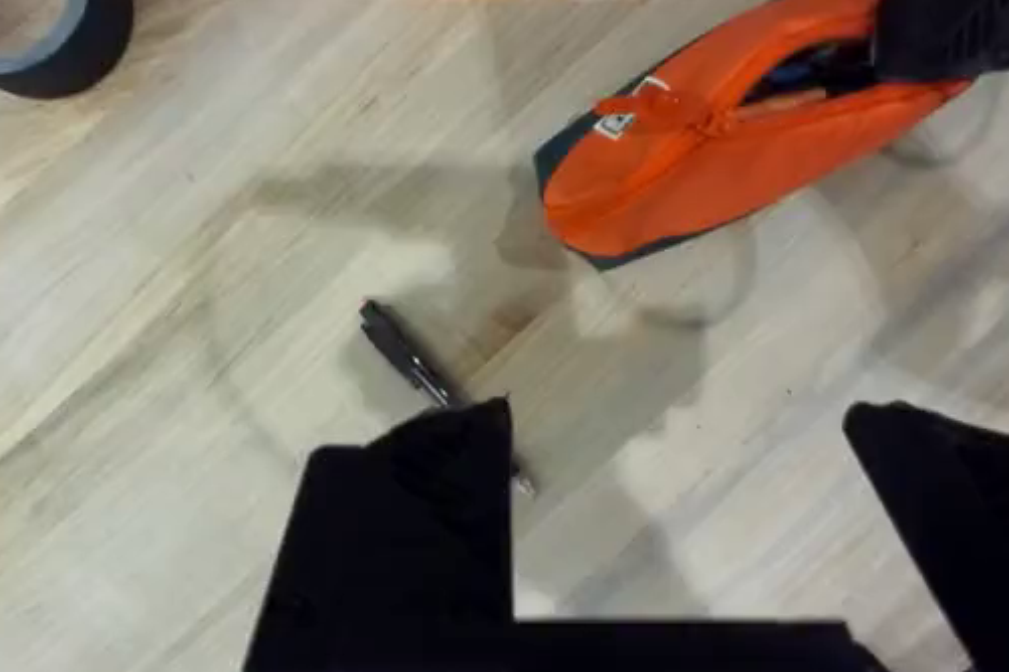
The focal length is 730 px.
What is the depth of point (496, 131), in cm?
40.1
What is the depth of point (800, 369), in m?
0.438
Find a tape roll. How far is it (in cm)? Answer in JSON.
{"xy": [65, 63], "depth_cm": 34.3}
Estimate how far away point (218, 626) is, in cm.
41.8
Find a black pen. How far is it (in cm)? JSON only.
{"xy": [401, 349], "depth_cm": 40.1}
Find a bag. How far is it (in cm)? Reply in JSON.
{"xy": [804, 117], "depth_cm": 32.3}
